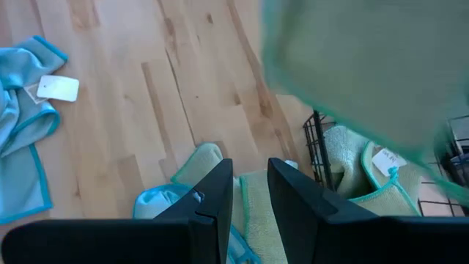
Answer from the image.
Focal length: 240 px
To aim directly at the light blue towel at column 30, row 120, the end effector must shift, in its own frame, down.
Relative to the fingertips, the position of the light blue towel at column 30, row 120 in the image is higher.
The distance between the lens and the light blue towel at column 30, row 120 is 33.2 cm.
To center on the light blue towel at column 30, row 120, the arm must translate left.
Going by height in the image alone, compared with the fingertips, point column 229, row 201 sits lower.
